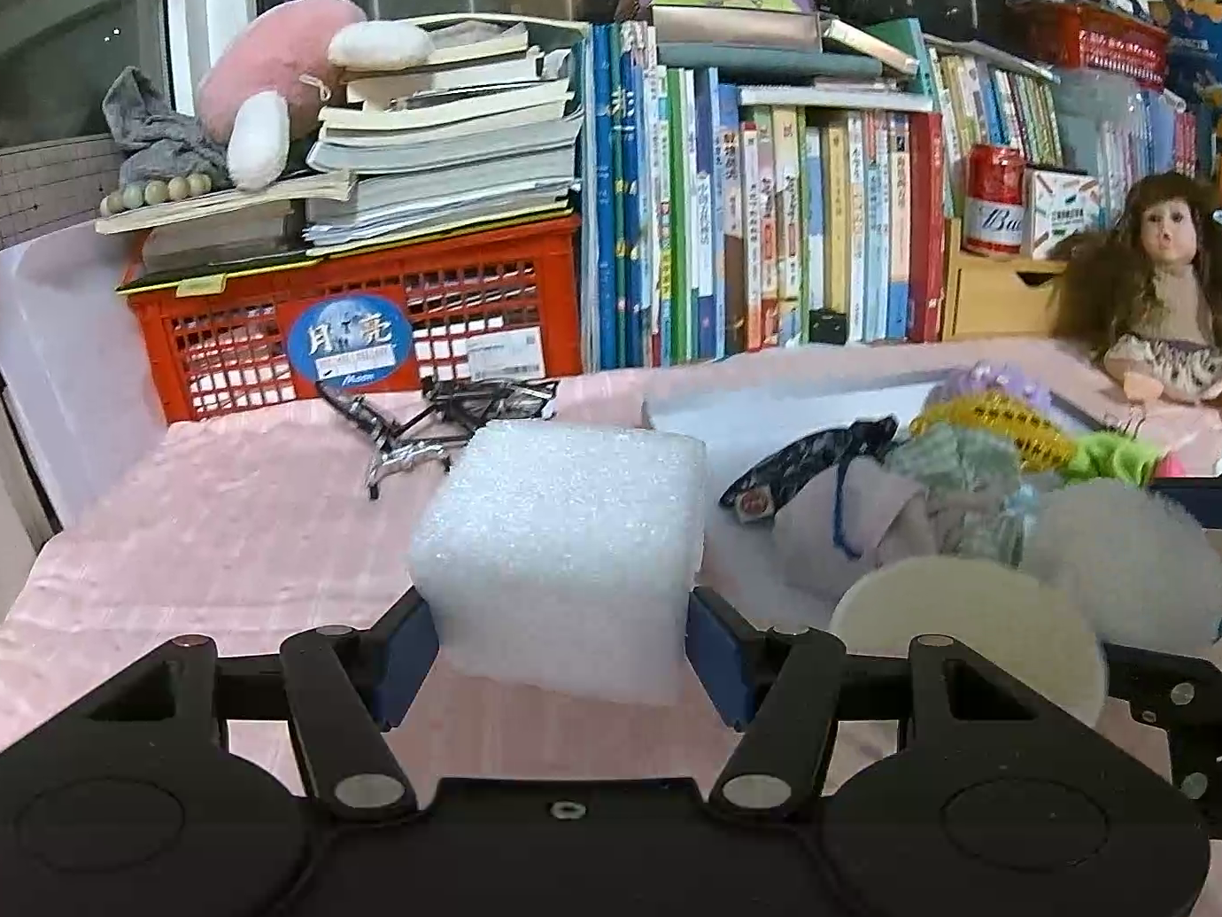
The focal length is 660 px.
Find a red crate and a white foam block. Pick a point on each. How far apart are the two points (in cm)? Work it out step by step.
Red crate: pixel (219, 359), depth ≈ 50.6 cm
White foam block: pixel (553, 555), depth ≈ 13.5 cm
Gap across the image ≈ 30.8 cm
Depth gap = 50.6 - 13.5 = 37.1 cm
Total distance = √(gap across the image² + depth gap²) = √(30.8² + 37.1²) = 48.2 cm
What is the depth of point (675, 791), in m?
0.060
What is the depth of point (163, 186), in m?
0.420
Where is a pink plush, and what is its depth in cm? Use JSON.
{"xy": [288, 42], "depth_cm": 40.6}
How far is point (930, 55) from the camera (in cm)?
51.6
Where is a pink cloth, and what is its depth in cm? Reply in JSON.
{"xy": [243, 535], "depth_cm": 36.3}
